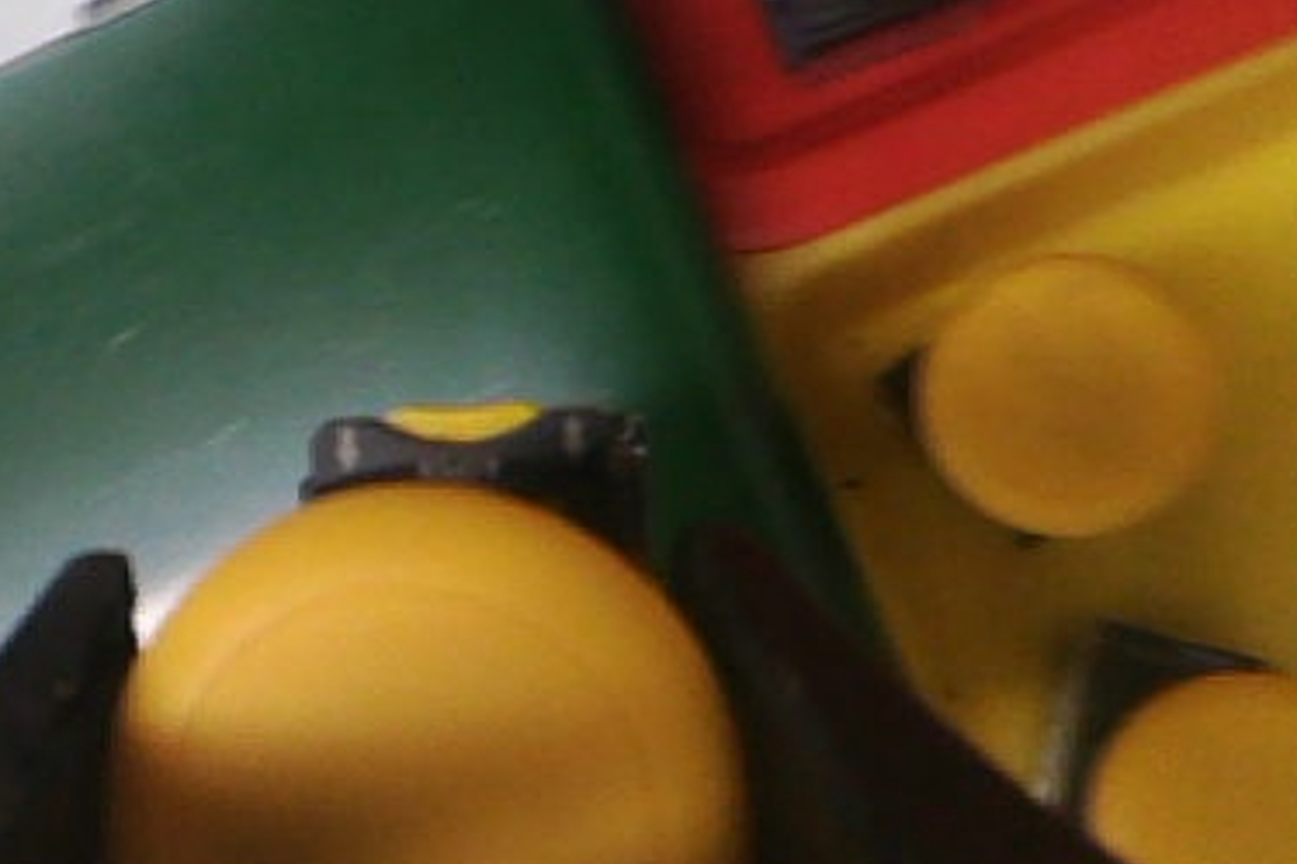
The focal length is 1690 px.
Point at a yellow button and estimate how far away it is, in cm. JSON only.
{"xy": [428, 837], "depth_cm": 8.8}
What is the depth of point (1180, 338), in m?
0.221
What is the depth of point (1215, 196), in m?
0.289
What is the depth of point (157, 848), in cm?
8.9
